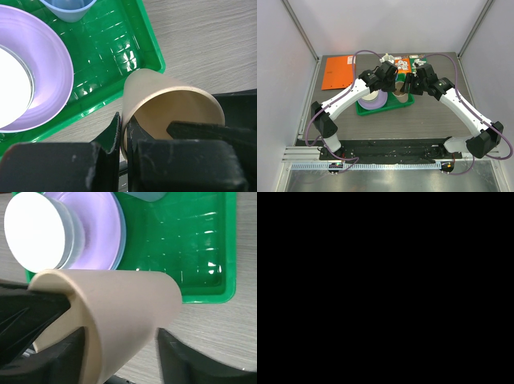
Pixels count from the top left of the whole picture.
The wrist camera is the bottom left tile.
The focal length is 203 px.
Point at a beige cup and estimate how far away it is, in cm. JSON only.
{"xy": [118, 302], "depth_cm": 12.7}
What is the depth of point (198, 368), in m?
0.075
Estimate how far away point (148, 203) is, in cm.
32.9
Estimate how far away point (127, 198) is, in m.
0.343
